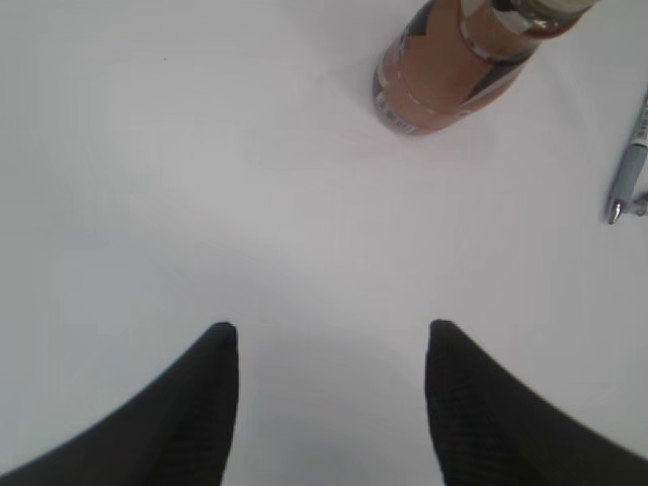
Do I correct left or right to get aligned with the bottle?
right
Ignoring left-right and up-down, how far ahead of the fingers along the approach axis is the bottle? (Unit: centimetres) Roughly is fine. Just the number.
12
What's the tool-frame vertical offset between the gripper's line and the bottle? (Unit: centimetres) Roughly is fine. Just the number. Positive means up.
+7
